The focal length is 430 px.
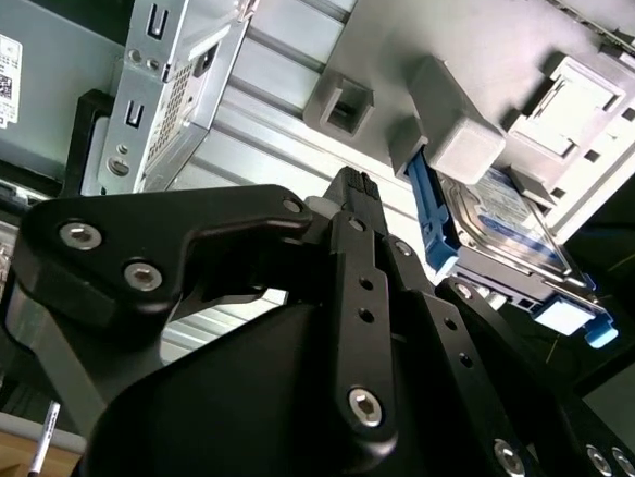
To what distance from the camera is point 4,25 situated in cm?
17.0

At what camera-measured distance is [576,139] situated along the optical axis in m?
0.330

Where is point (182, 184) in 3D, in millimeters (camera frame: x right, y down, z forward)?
(-122, -49, 389)

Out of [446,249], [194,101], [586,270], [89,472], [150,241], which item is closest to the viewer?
[89,472]

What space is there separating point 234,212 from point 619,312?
1.762 meters

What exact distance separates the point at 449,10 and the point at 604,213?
124.5 centimetres

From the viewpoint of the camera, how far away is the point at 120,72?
17.8 centimetres

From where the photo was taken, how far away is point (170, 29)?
0.501 feet

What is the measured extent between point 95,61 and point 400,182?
260 millimetres

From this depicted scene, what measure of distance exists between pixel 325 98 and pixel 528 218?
168mm

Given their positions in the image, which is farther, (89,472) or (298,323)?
(298,323)

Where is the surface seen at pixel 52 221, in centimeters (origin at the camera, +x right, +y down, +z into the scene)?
(-4.5, -0.3, 7.3)

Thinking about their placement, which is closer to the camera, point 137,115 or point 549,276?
point 137,115

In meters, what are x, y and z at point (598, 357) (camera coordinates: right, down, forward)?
(1.076, 0.456, 1.617)

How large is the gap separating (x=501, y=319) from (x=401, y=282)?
0.097 ft

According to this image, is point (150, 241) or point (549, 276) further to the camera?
point (549, 276)

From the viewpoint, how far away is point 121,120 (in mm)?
174

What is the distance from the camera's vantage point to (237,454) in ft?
0.191

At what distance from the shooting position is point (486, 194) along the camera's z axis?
288 millimetres

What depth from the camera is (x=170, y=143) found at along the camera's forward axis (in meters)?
0.298

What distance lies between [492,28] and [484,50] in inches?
0.58

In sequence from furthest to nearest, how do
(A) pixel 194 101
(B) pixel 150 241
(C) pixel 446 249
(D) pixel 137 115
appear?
(A) pixel 194 101
(C) pixel 446 249
(D) pixel 137 115
(B) pixel 150 241

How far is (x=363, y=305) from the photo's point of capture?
88 mm
